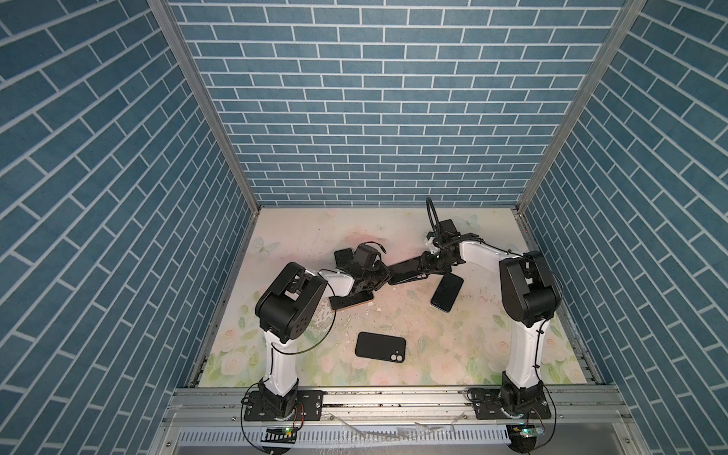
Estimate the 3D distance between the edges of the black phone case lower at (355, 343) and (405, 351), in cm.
15.4
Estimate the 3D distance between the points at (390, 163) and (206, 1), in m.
0.699
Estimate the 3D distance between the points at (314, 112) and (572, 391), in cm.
115.9
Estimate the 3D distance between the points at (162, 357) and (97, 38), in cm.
73.5
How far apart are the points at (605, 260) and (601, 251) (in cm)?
2.8
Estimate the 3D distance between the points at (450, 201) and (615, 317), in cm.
70.1
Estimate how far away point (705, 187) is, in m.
0.572
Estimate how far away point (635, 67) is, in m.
0.725
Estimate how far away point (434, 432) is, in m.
0.719
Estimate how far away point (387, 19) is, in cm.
74.3
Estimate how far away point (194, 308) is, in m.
0.856
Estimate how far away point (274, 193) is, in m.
1.221
